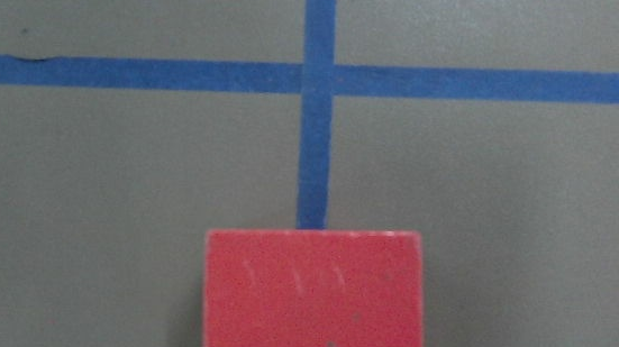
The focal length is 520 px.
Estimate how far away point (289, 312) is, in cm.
11.9
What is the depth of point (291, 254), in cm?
11.9
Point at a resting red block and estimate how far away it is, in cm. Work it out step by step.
Location: (312, 311)
Opposite edges: (205, 343), (420, 343)
Apparent span = 420 - 205 = 215 px
True span ≈ 4.9 cm
Depth = focal length × true span / apparent span = 520 × 4.9 / 215 = 11.9 cm
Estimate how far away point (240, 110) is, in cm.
17.0
